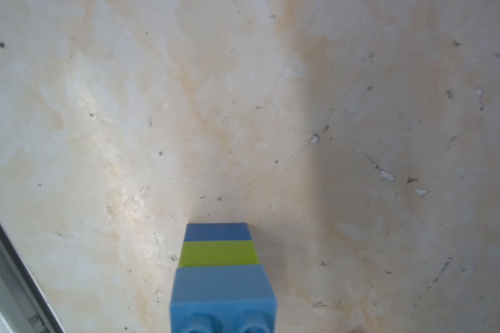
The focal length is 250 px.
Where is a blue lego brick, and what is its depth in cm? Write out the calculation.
Position in the image: (198, 231)
Edge pixels: (185, 232), (248, 231)
Span in pixels = √((248 - 185)² + (232 - 231)²) = 63 px
True span ≈ 3.0 cm
Depth = focal length · true span / span in pixels = 250 · 3.0 / 63 = 11.9 cm
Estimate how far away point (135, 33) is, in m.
0.101
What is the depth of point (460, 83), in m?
0.115
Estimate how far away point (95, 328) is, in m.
0.144
